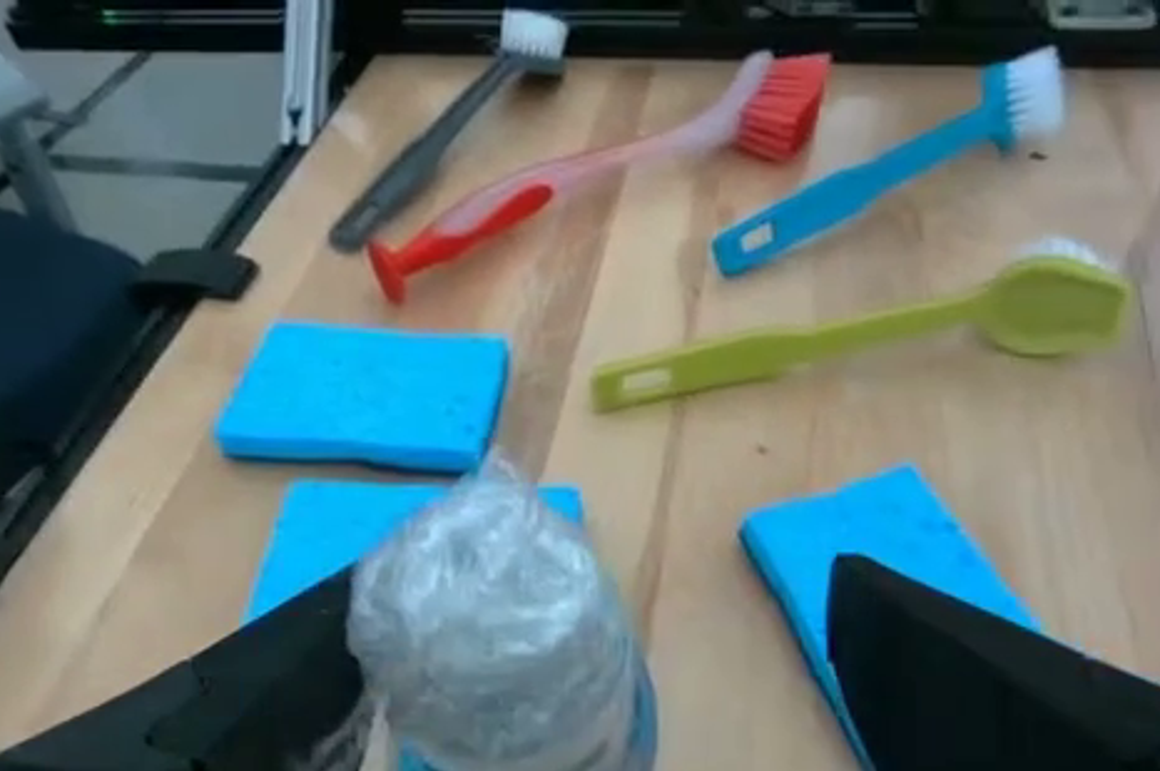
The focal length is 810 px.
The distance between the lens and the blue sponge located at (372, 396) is 31.0 centimetres.
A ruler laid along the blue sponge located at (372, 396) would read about 10.5 centimetres.
